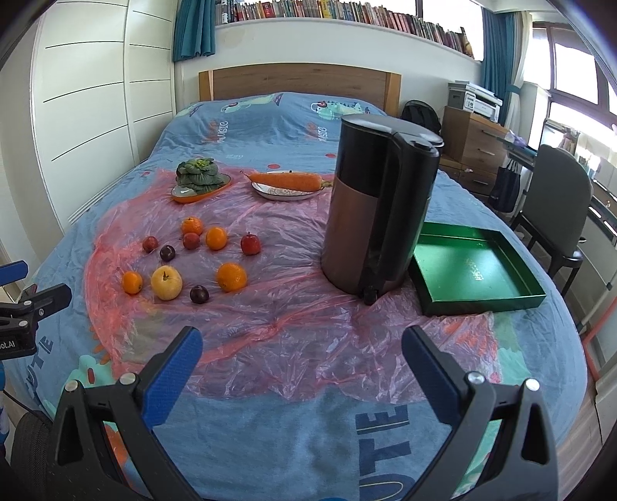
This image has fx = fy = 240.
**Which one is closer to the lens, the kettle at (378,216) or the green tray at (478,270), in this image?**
The kettle.

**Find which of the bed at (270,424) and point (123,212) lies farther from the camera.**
Point (123,212).

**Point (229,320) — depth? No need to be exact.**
29 centimeters.

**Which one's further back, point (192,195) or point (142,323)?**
Point (192,195).

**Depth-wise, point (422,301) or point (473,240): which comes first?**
Point (422,301).

